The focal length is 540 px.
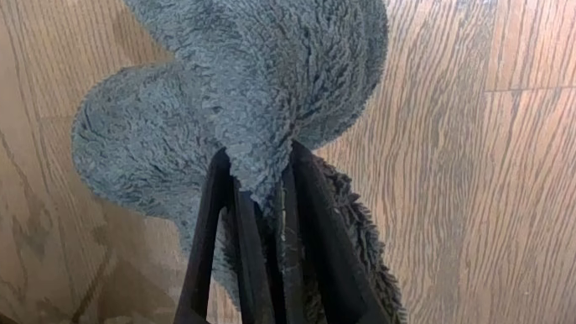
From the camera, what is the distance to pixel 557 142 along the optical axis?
1.697 feet

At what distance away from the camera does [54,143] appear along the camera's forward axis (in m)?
0.450

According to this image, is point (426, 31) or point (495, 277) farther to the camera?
point (495, 277)

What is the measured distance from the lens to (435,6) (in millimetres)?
449

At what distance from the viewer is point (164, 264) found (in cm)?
51.2

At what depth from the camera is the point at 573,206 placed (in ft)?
1.799

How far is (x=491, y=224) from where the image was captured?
1.787 feet

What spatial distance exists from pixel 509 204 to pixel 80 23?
419mm

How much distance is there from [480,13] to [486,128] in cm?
10.2

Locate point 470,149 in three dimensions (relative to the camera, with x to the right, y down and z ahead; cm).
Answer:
(16.0, -1.0, 50.7)

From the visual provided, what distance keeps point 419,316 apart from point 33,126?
0.427 metres

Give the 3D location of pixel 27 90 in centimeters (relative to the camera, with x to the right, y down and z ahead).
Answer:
(-21.9, -6.0, 43.0)

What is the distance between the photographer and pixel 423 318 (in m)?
0.581

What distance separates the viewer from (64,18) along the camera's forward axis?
0.412 m

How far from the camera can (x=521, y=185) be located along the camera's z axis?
0.531 metres

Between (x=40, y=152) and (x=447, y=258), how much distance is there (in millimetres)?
400

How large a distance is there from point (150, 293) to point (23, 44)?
26.2cm

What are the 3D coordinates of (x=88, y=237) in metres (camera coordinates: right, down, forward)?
(-0.190, 0.073, 0.490)

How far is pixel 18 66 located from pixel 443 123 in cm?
36.6
